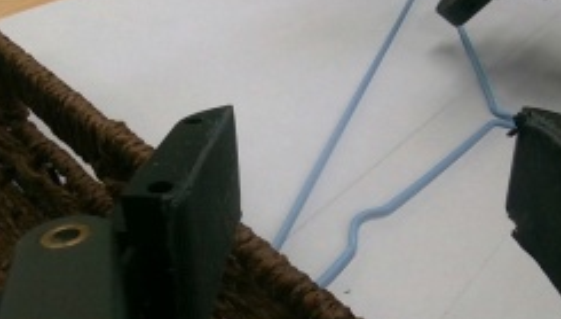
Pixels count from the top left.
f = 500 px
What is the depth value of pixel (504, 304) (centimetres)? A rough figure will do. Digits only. 25
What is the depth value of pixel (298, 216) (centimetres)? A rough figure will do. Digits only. 29
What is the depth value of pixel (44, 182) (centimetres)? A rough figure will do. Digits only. 24
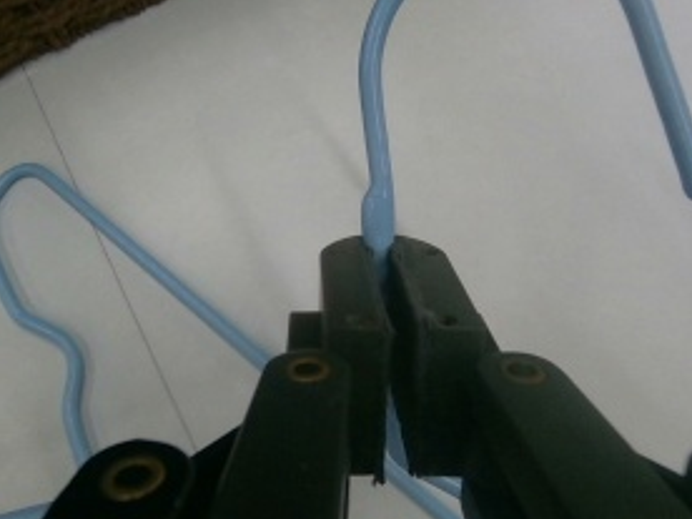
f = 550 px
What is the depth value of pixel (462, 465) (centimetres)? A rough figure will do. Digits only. 8
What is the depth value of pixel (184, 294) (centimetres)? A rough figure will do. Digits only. 17
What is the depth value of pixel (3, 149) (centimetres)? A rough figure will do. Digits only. 19
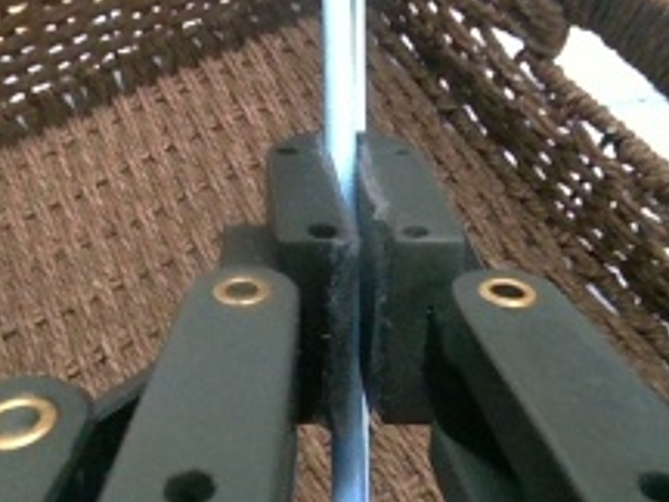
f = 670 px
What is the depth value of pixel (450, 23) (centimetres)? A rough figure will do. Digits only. 29
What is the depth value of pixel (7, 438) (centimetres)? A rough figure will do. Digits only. 6
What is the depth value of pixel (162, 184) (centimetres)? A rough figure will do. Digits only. 29
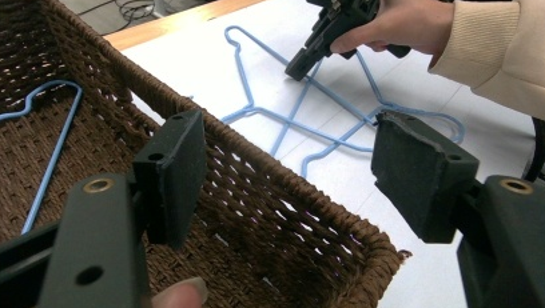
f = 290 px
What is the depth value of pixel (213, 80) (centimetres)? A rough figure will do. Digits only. 39
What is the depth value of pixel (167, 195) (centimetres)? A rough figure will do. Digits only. 8
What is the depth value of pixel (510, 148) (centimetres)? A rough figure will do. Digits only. 35
